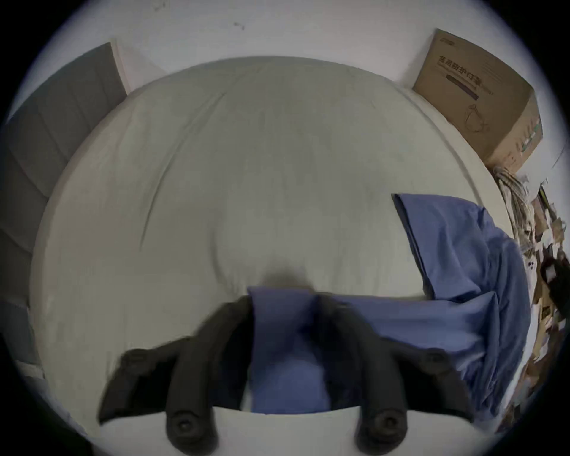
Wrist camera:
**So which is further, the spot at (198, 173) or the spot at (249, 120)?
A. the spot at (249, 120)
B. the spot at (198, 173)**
A

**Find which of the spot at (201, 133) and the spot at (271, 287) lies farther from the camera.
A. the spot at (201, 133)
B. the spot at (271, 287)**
A

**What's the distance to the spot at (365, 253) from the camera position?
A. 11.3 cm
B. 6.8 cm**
A

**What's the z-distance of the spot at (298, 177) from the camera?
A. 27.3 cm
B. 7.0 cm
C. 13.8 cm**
C

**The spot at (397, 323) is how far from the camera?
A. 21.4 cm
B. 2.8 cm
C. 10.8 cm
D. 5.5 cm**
C

